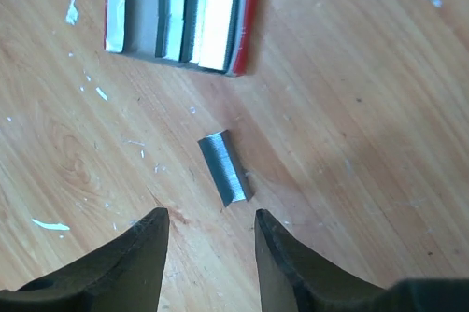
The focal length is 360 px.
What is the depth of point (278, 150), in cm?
16.3
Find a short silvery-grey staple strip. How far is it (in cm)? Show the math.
Position in the image: (217, 148)
Endpoints: (212, 135), (237, 200)
Size in the image = sqrt((237 - 212)^2 + (200 - 135)^2) = 70 px
Real size: about 3.3 cm
Distance from the camera = focal length * real size / size in the image = 360 * 3.3 / 70 = 17.0 cm
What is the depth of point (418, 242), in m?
0.151
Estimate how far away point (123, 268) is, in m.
0.087
